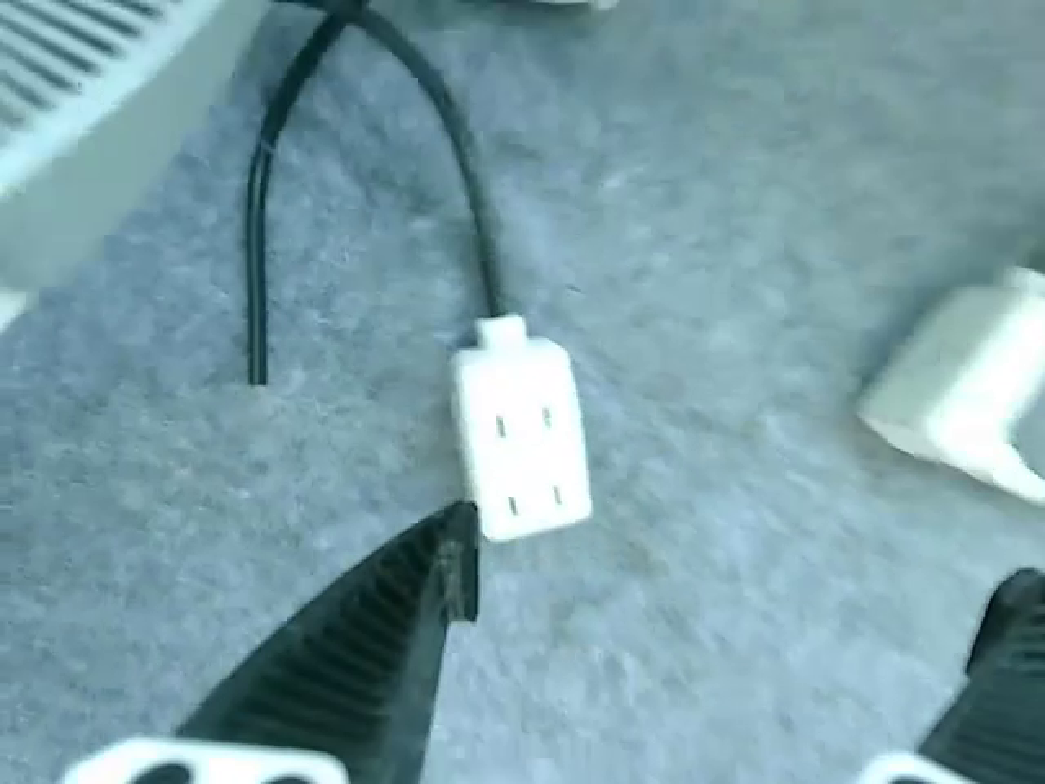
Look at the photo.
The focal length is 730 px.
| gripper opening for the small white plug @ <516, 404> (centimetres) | 3.2 |
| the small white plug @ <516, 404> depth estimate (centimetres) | 19.2 |
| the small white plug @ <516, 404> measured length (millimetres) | 58 |
